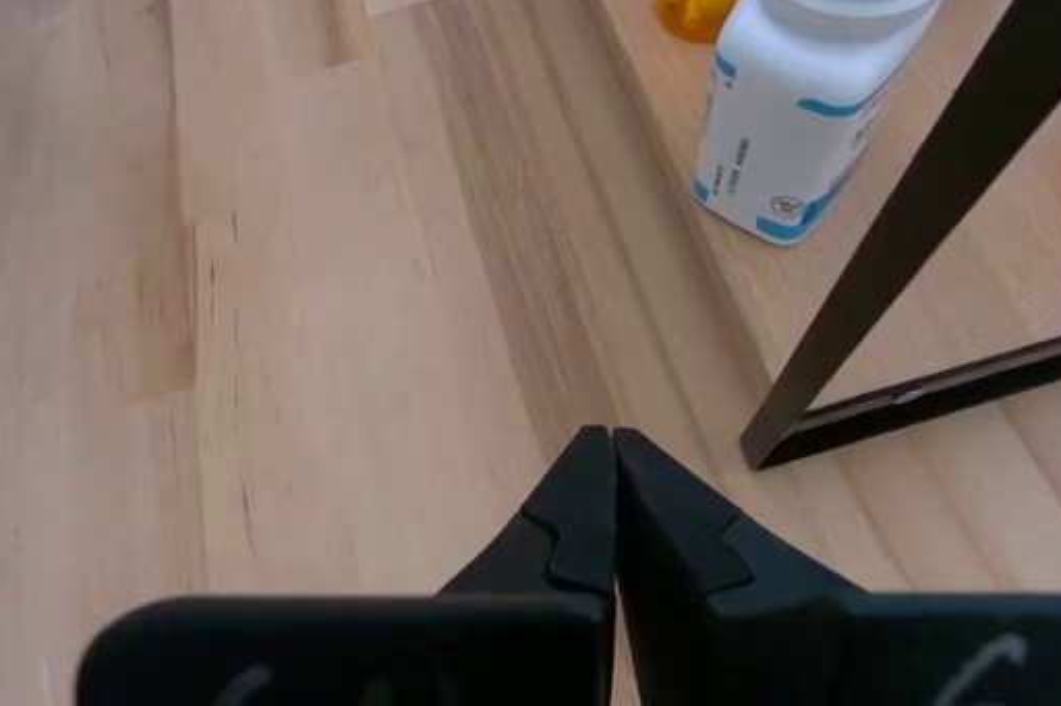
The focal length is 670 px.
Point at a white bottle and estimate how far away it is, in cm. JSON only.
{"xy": [832, 15], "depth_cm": 13.1}
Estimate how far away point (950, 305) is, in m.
0.181
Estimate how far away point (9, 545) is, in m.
0.220
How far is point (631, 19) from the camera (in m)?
0.239
